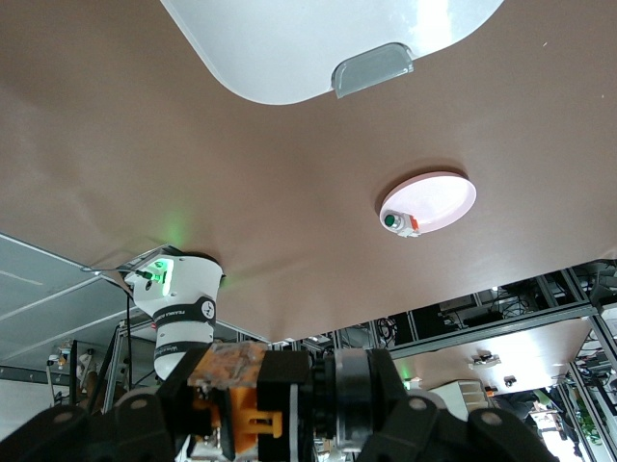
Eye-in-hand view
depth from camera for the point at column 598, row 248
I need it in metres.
0.976
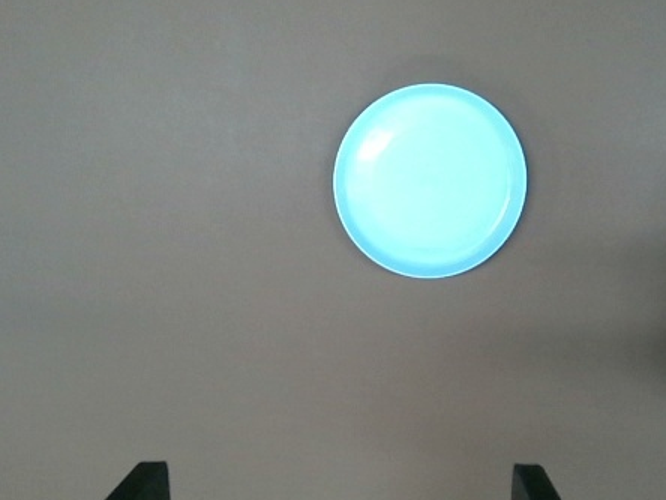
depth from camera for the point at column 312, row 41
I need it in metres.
0.581
